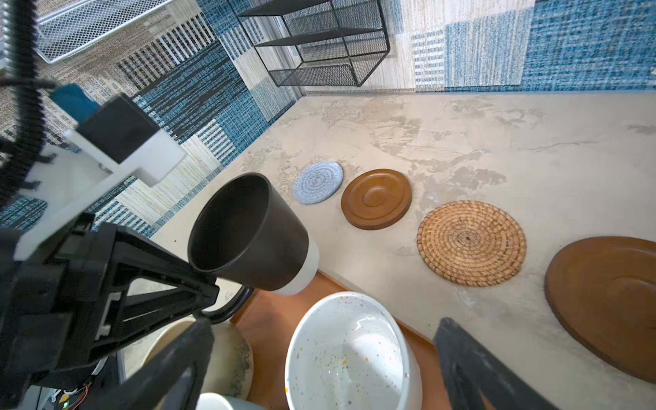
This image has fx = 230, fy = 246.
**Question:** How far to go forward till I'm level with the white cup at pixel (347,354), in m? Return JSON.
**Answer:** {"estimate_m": 0.085}

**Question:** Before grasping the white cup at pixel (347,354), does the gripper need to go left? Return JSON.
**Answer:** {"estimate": false}

